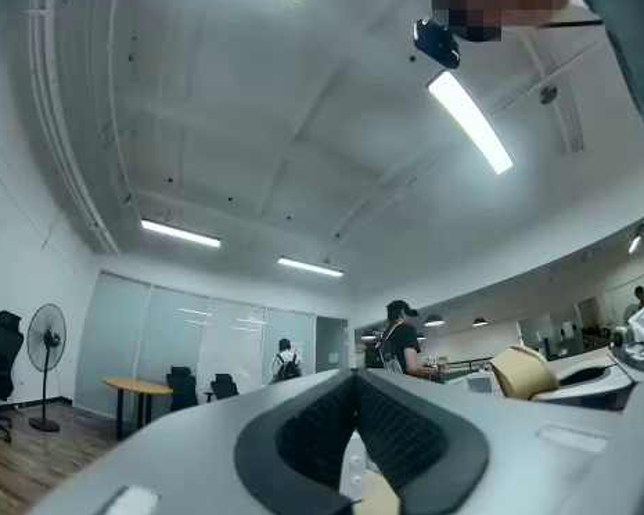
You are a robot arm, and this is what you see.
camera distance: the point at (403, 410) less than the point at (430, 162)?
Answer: Yes.
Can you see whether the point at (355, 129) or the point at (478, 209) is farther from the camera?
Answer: The point at (478, 209).
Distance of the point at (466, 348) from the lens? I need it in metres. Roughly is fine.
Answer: About 5.7m.
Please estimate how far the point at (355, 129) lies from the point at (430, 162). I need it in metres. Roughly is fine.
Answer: About 1.2m.
